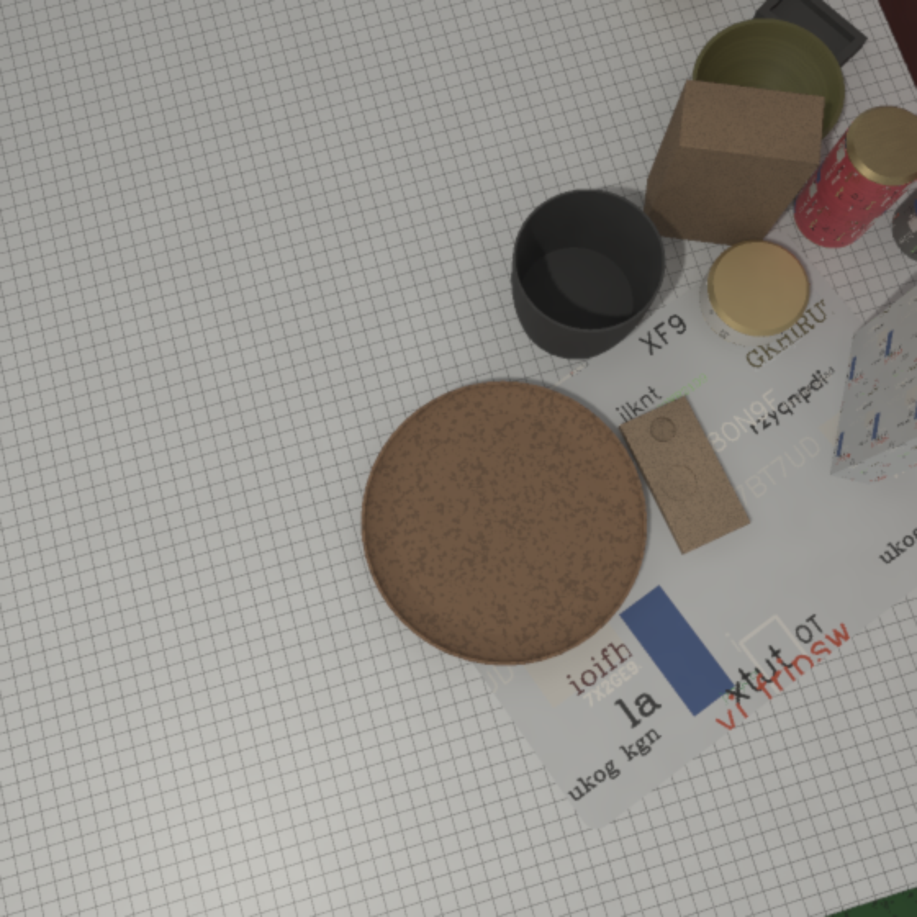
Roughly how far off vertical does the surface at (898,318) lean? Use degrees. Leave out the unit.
0
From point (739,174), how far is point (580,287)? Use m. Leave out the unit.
0.162
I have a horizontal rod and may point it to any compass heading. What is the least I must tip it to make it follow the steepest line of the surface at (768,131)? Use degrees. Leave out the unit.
0
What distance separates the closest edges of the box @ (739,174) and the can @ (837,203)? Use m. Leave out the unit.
0.029
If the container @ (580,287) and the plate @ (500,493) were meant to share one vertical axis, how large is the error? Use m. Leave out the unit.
0.201
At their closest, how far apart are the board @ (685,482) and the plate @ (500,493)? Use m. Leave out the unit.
0.009
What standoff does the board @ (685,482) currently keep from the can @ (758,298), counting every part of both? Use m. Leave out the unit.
0.063
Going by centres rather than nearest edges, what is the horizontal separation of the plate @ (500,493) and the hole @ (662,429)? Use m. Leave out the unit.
0.153
